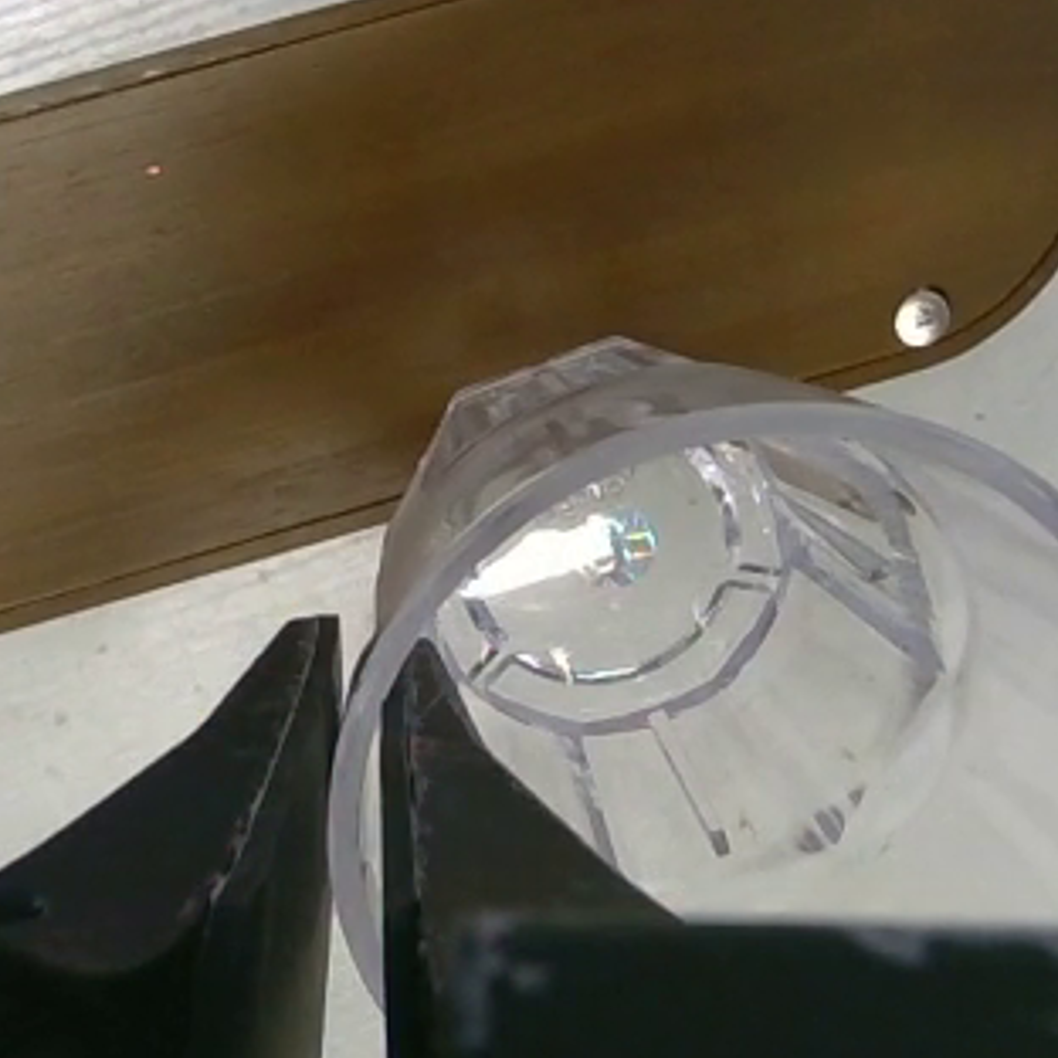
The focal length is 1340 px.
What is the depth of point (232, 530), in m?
0.274
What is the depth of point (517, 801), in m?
0.095
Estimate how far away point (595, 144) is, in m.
0.259
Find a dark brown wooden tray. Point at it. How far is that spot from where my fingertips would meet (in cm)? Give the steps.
Where the fingertips would meet: at (361, 661), depth ~ 14.9 cm
Dark brown wooden tray: at (123, 330), depth ~ 25.9 cm
Forward = object depth - fingertip depth = 25.9 - 14.9 = 11.0 cm
Right of the fingertips ~ -5.0 cm
Down from the fingertips ~ -5.1 cm
Total distance = sqrt(forward**2 + right**2 + down**2) = sqrt(11.0**2 + (-5.0)**2 + (-5.1)**2) = 13.1 cm
